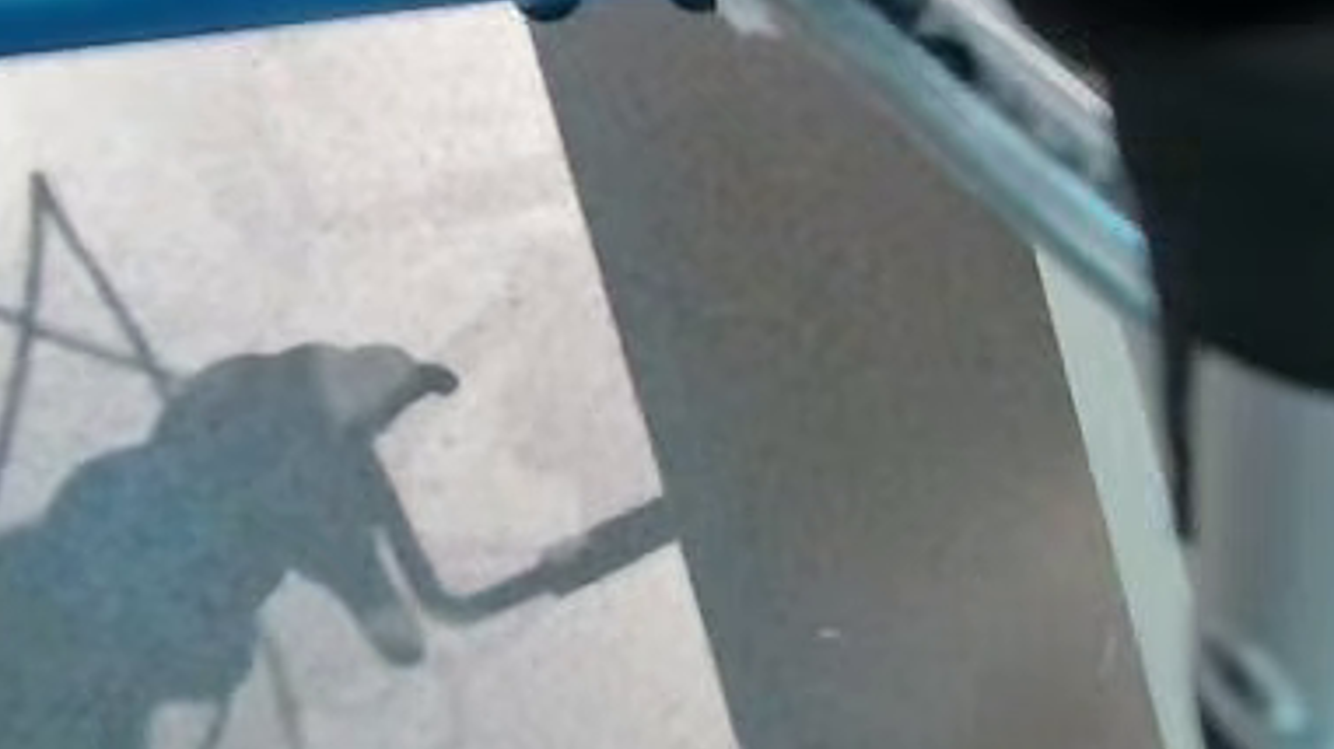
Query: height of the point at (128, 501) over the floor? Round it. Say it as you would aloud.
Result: zero centimetres
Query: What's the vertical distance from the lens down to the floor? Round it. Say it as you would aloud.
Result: forty-four centimetres
